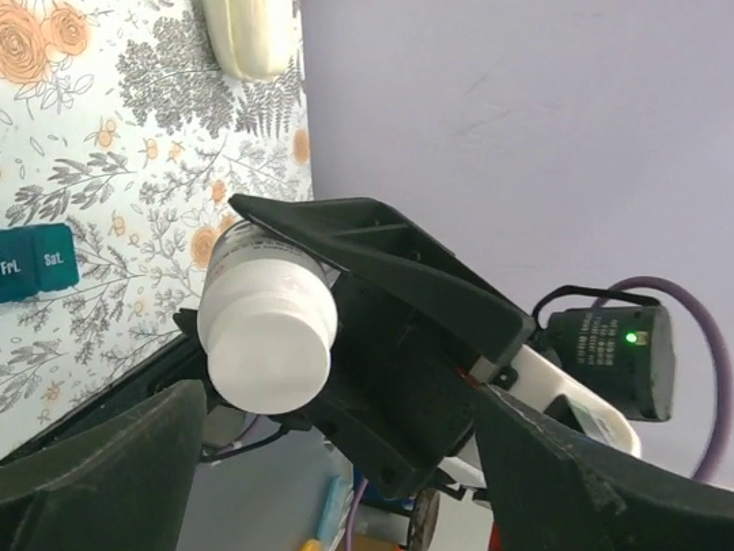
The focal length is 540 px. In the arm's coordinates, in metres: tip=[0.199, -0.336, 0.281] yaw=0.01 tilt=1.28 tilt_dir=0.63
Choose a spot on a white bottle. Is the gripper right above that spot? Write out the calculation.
White bottle: at (267, 319)
Where the gripper would land: (206, 375)
Error right in the image ≈ 0.011 m
Error up in the image ≈ 0.017 m
Image right, in the arm's axes = (cos(yaw), sin(yaw)) = (cos(0.01), sin(0.01)) = (1.000, 0.010)
Image up, in the arm's axes = (-sin(yaw), cos(yaw)) = (-0.010, 1.000)
Move = error right * image right + error up * image up = 0.011 * (1.000, 0.010) + 0.017 * (-0.010, 1.000) = (0.011, 0.017) m
New position = tip + move = (0.199, -0.336) + (0.011, 0.017) = (0.210, -0.319) m
Length of the move = sqrt(0.011^2 + 0.017^2) = 0.02025 m
Lined up (within 0.02 m)? 0.02025 >= 0.02, so no
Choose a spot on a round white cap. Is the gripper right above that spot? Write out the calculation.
Round white cap: at (267, 347)
Where the gripper would land: (206, 375)
Error right in the image ≈ 0.012 m
Error up in the image ≈ 0.007 m
Image right, in the arm's axes = (cos(yaw), sin(yaw)) = (cos(0.01), sin(0.01)) = (1.000, 0.010)
Image up, in the arm's axes = (-sin(yaw), cos(yaw)) = (-0.010, 1.000)
Move = error right * image right + error up * image up = 0.012 * (1.000, 0.010) + 0.007 * (-0.010, 1.000) = (0.012, 0.007) m
New position = tip + move = (0.199, -0.336) + (0.012, 0.007) = (0.211, -0.329) m
Length of the move = sqrt(0.012^2 + 0.007^2) = 0.014 m
Lined up (within 0.02 m)? 0.014 < 0.02, so yes
